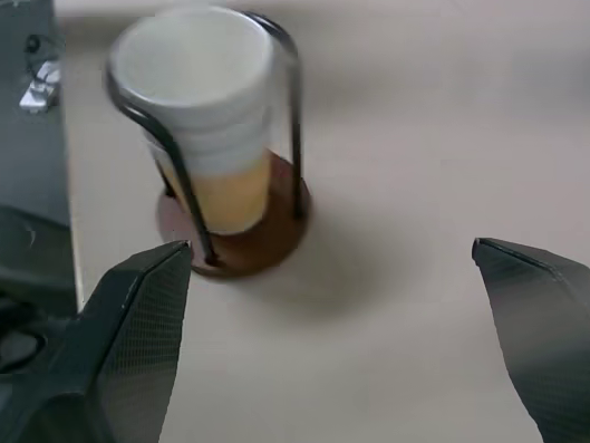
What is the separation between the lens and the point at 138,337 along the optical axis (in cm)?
7.0

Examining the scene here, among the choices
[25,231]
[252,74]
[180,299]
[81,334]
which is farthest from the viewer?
[25,231]

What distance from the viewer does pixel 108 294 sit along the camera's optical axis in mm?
71

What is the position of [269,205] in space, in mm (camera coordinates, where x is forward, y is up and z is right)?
(290, 10, -17)

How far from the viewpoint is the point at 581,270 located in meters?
0.076

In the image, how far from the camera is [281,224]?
284 mm

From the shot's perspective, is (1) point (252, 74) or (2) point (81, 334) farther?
(1) point (252, 74)

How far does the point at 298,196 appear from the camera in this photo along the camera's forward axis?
0.931 ft

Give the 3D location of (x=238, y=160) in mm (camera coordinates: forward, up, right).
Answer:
(212, 30, -27)

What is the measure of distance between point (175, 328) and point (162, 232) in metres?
0.210

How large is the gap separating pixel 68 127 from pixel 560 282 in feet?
1.198

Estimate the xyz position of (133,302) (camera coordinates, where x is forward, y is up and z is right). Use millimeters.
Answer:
(70, -13, -26)

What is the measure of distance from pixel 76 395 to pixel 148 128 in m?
0.140

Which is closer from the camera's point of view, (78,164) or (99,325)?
(99,325)

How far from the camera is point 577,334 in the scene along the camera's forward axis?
0.225 feet

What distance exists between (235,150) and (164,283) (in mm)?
129

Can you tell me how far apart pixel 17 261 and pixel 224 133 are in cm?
33.5

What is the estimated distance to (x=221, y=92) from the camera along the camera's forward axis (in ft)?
0.570

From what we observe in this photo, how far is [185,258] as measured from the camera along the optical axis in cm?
9.7

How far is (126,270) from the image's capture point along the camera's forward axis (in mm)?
77

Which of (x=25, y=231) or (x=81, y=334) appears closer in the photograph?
(x=81, y=334)

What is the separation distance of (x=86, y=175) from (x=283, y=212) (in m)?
0.152

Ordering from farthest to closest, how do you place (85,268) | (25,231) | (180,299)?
1. (25,231)
2. (85,268)
3. (180,299)
